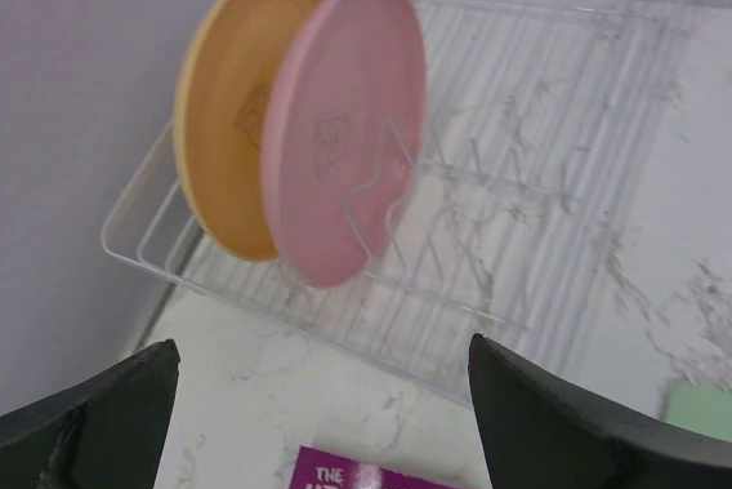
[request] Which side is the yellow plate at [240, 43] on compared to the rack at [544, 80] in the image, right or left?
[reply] left
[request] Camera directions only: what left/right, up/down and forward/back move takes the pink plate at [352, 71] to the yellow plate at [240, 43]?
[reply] left 7.2 cm, up 1.4 cm, back 1.0 cm
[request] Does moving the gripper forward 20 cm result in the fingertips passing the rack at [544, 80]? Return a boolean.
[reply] false
